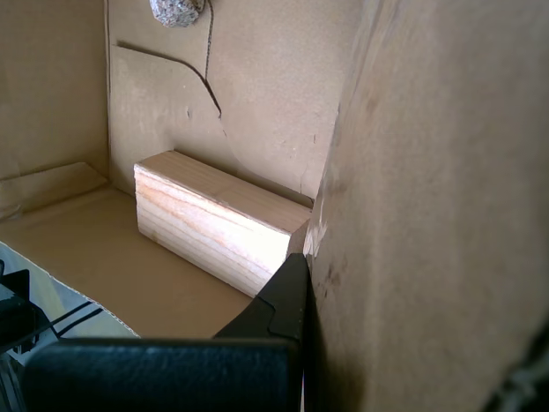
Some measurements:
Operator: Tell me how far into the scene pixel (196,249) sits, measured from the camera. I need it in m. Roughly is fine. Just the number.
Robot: 0.25
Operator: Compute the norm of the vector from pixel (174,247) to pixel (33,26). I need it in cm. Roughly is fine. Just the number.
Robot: 17
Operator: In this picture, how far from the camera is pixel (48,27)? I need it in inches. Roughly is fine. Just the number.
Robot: 9
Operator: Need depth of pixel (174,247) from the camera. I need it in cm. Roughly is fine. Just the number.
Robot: 26
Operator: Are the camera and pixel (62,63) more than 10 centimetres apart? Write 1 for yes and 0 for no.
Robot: 1
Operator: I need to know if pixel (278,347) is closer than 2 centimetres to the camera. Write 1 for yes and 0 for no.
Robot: 0
